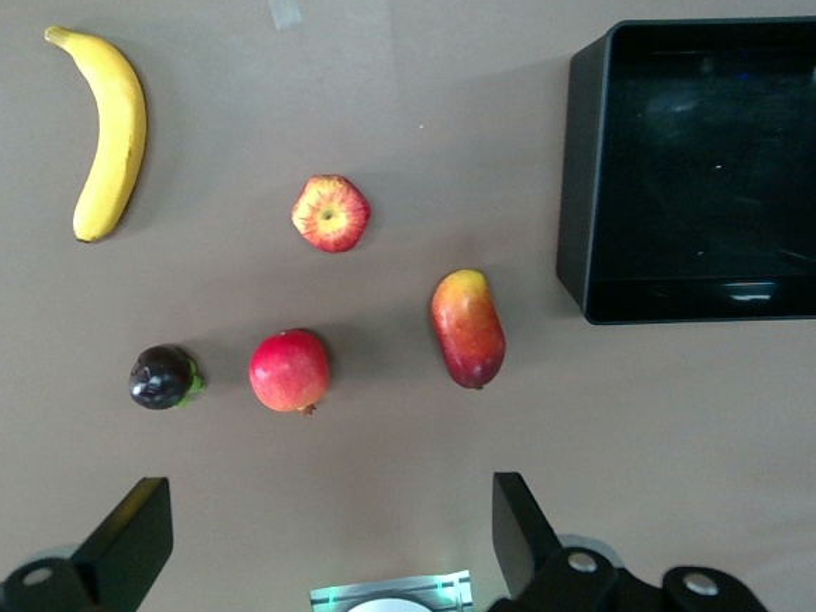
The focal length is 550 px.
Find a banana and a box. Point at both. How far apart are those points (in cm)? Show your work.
Banana: at (110, 131), depth ≈ 48.2 cm
Box: at (577, 163), depth ≈ 48.1 cm
Difference in the image plane ≈ 41.5 cm
Depth difference = 48.2 - 48.1 = 0.1 cm
Distance = √(difference in the image plane² + depth difference²) = √(41.5² + 0.1²) = 41.5 cm
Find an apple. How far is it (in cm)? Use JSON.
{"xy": [332, 213], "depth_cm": 47.5}
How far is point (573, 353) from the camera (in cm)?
58.4
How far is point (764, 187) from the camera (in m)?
0.535
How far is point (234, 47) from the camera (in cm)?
49.3
